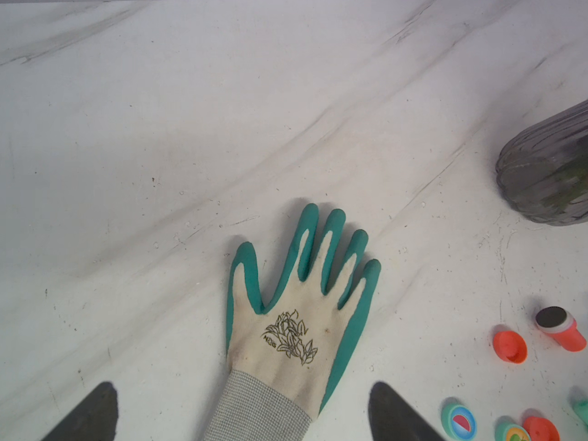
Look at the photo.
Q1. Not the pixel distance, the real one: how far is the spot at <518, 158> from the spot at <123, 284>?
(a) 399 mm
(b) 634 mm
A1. a

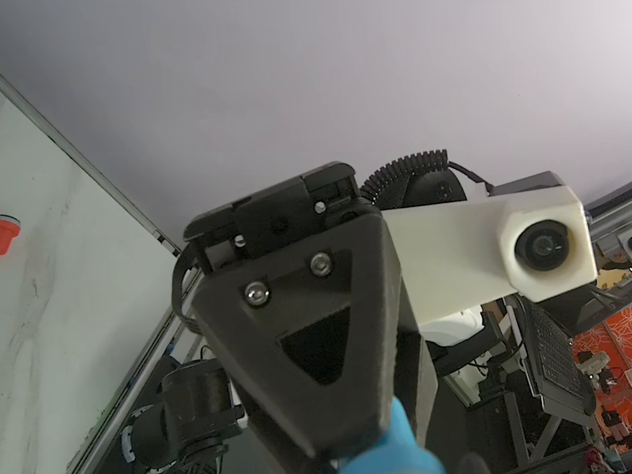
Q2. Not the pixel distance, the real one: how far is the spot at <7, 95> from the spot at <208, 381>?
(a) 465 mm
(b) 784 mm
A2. a

